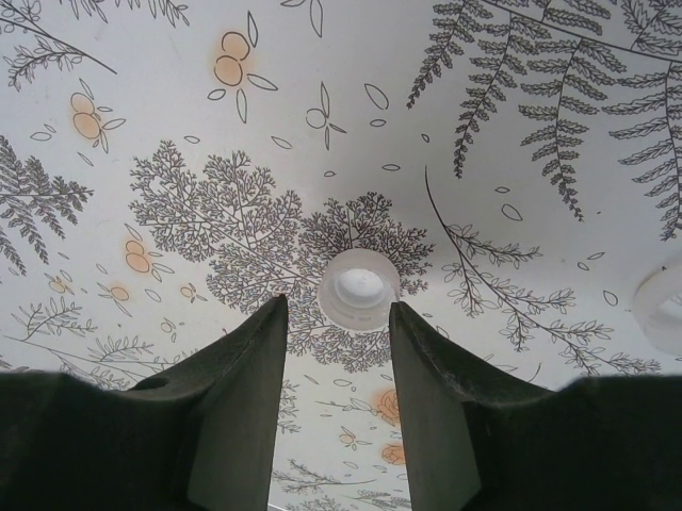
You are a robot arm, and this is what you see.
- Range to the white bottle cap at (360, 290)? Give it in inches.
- Maybe 6 inches.
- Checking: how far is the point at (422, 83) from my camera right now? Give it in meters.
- 0.13 meters, roughly.
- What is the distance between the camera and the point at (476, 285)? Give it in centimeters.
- Approximately 16 centimeters.
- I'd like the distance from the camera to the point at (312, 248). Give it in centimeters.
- Its depth is about 16 centimeters.
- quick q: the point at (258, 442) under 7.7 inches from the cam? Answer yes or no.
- yes
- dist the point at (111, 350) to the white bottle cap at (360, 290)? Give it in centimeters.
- The distance is about 15 centimeters.
